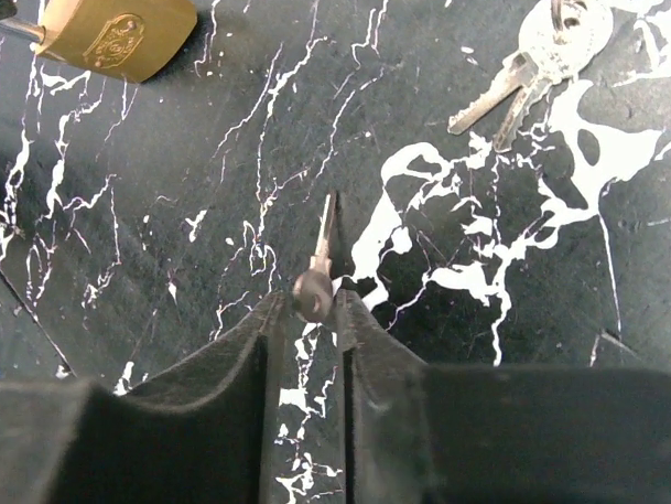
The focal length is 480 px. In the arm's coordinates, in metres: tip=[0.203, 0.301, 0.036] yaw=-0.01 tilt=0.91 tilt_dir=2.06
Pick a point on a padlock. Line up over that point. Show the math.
Padlock: at (115, 29)
Where the gripper would land: (328, 294)
Gap right in the image ~ -0.071 m
Gap up in the image ~ 0.090 m
Image right, in the arm's axes = (cos(yaw), sin(yaw)) = (cos(-0.01), sin(-0.01)) = (1.000, -0.010)
Image up, in the arm's axes = (-sin(yaw), cos(yaw)) = (0.010, 1.000)
Move = gap right * image right + gap up * image up = -0.071 * (1.000, -0.010) + 0.090 * (0.010, 1.000) = (-0.070, 0.091) m
Target = tip + move = (0.203, 0.301) + (-0.070, 0.091) = (0.133, 0.392) m
Length of the move = sqrt((-0.070)**2 + 0.091**2) = 0.115 m
Lined up before moving (within 0.02 m)? 0.115 >= 0.02, so no
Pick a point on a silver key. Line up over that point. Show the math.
Silver key: at (545, 62)
Where the gripper would land: (328, 294)
Gap right in the image ~ 0.064 m
Gap up in the image ~ 0.068 m
Image right, in the arm's axes = (cos(yaw), sin(yaw)) = (cos(-0.01), sin(-0.01)) = (1.000, -0.010)
Image up, in the arm's axes = (-sin(yaw), cos(yaw)) = (0.010, 1.000)
Move = gap right * image right + gap up * image up = 0.064 * (1.000, -0.010) + 0.068 * (0.010, 1.000) = (0.065, 0.067) m
Target = tip + move = (0.203, 0.301) + (0.065, 0.067) = (0.268, 0.368) m
Length of the move = sqrt(0.065**2 + 0.067**2) = 0.093 m
Lined up before moving (within 0.02 m)? 0.093 >= 0.02, so no
